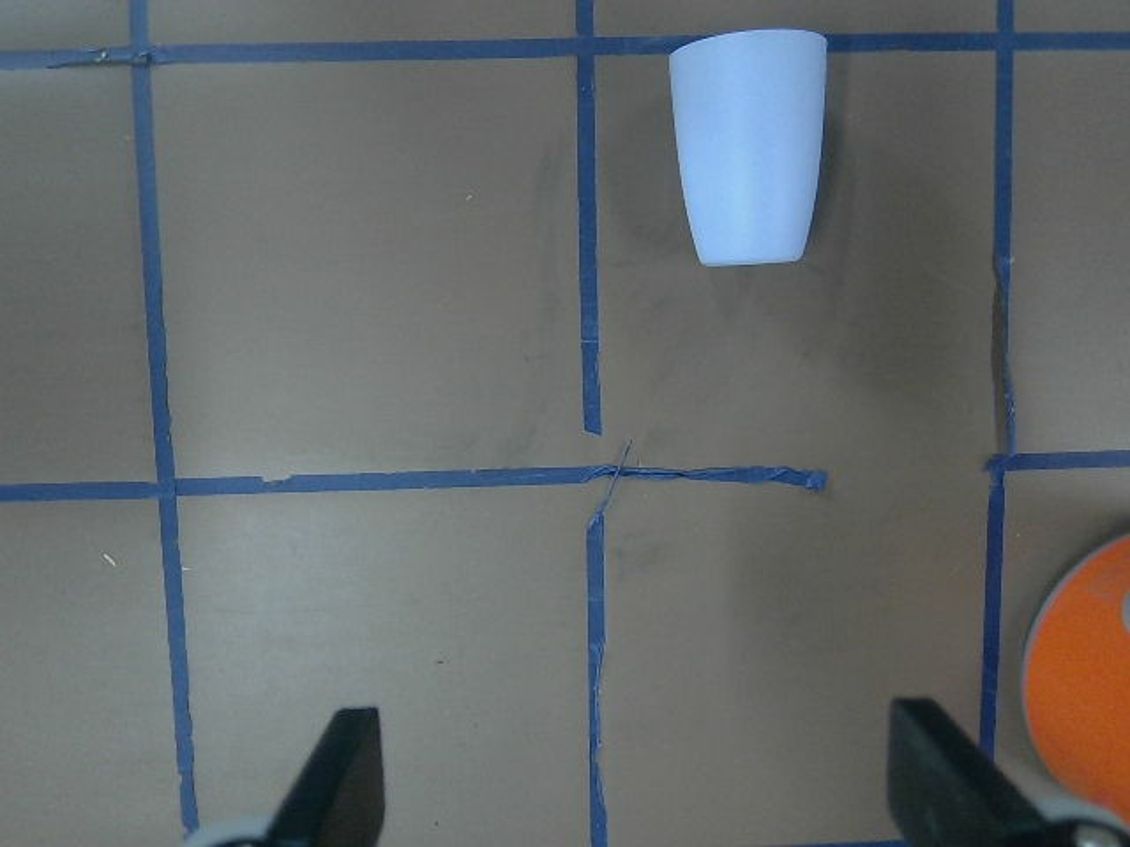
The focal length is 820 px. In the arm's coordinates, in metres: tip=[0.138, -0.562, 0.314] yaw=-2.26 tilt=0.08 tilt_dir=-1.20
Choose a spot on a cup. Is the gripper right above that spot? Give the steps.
Cup: at (751, 150)
Where the gripper would land: (573, 506)
Error right in the image: about 0.089 m
Error up in the image: about 0.182 m
Image right, in the arm's axes = (cos(yaw), sin(yaw)) = (cos(-2.26), sin(-2.26)) = (-0.636, -0.772)
Image up, in the arm's axes = (-sin(yaw), cos(yaw)) = (0.772, -0.636)
Move = error right * image right + error up * image up = 0.089 * (-0.636, -0.772) + 0.182 * (0.772, -0.636) = (0.084, -0.184) m
New position = tip + move = (0.138, -0.562) + (0.084, -0.184) = (0.222, -0.746) m
Length of the move = sqrt(0.084^2 + (-0.184)^2) = 0.202 m
Lined up (within 0.02 m)? 0.202 >= 0.02, so no
